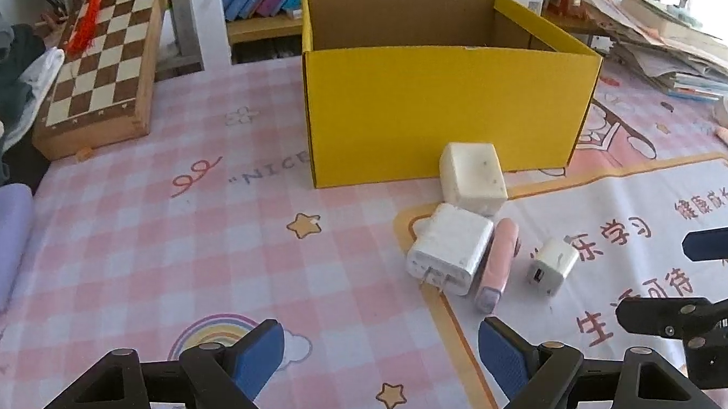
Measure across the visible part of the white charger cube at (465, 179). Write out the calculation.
True span ~ 4.8 cm
Endpoints: (440, 179), (503, 179)
Span in the image = 503 - 440 = 63 px
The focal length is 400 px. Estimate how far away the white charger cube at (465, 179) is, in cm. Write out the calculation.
Depth = focal length * true span / span in the image = 400 * 4.8 / 63 = 30.5 cm
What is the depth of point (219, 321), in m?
0.234
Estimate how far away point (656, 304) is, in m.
0.149
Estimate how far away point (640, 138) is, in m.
0.417
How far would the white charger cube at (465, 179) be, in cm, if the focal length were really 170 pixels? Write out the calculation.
Depth = focal length * true span / span in the image = 170 * 4.8 / 63 = 13.0 cm
